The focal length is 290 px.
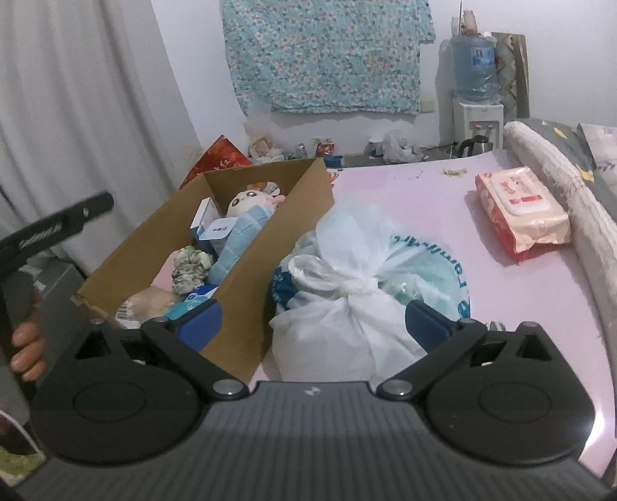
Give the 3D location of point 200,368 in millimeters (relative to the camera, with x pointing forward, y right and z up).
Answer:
(65, -29, -32)

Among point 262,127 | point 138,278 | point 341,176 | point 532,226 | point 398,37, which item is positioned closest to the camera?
point 532,226

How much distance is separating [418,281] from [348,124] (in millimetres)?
1685

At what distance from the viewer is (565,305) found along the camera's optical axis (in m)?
0.262

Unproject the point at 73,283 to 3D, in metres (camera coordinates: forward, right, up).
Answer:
(0.970, -1.077, -0.191)

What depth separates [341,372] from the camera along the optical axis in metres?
0.217

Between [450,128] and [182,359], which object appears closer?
[182,359]

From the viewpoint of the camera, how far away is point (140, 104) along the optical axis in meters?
1.356

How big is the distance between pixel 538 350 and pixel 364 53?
179.0 cm

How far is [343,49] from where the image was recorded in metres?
1.458

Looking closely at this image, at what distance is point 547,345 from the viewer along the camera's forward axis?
0.066 meters

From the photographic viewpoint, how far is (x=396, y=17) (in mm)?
1249

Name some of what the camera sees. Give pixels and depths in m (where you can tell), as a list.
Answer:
- water dispenser [476, 93]
- glossy pink tabletop [444, 216]: 0.450 m
- teal floral cloth [328, 54]: 1.497 m
- rolled fringed mat [559, 189]: 0.300 m
- soft red-and-pink wipes pack [521, 210]: 0.331 m
- plush doll [251, 202]: 0.515 m

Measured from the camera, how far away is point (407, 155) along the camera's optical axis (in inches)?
63.43

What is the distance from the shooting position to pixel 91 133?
3.675ft

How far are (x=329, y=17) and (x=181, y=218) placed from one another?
1526mm

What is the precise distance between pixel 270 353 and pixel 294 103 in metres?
1.742
